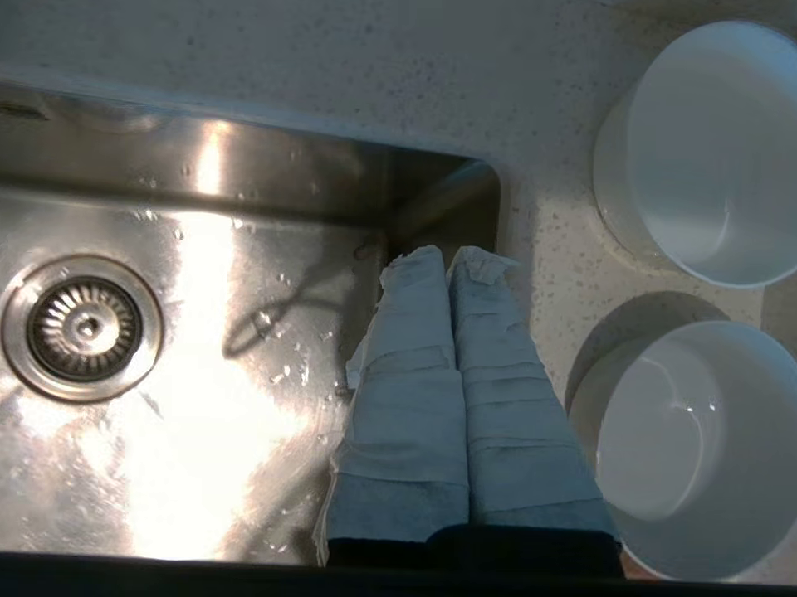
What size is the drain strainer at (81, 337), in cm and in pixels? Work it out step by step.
Physical size ≈ 12.2 cm
Edges: (81, 257), (81, 400)
Size in pixels = 400 − 257 = 143 px
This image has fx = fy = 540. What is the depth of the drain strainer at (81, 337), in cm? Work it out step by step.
Distance from the camera = focal length × physical size ÷ size in pixels = 540 × 12.2 ÷ 143 = 46.1 cm
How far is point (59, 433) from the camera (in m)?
0.453
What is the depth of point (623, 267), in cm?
30.6
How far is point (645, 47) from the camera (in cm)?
30.2
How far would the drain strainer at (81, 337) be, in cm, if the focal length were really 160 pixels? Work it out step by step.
Distance from the camera = focal length × physical size ÷ size in pixels = 160 × 12.2 ÷ 143 = 13.7 cm
